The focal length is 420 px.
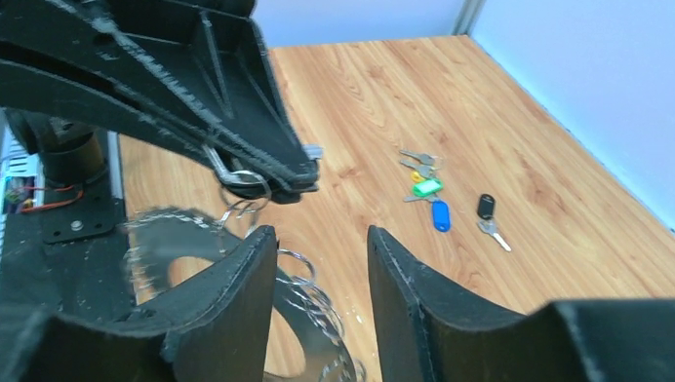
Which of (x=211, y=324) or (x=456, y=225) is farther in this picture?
(x=456, y=225)

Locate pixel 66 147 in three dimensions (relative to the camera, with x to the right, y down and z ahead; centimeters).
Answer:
(-28.2, -4.5, 42.5)

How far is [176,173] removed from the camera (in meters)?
0.524

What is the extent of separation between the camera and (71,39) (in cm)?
12.8

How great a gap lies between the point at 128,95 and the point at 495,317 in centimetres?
13.1

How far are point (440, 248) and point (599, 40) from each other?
46.3 cm

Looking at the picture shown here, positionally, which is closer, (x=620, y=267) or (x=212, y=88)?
(x=212, y=88)

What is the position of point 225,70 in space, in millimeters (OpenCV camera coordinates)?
(-46, -50, 171)

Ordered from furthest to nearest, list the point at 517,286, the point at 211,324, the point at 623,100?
the point at 623,100 > the point at 517,286 > the point at 211,324

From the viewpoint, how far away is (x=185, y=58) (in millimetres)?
162

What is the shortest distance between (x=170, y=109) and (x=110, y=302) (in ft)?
1.107

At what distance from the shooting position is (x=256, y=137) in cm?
15.0

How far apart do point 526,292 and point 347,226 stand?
0.735 feet

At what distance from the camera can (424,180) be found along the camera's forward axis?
588mm

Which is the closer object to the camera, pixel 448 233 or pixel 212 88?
pixel 212 88

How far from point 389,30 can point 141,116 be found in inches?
32.06

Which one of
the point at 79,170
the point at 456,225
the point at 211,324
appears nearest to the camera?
the point at 211,324

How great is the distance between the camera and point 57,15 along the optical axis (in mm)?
122

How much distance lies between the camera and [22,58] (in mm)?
132

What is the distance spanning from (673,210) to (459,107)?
34.7 cm

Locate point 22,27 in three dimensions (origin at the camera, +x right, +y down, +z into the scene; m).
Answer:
(-0.096, -0.050, 0.123)

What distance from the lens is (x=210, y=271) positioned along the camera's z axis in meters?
0.100

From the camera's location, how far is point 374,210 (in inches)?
21.27
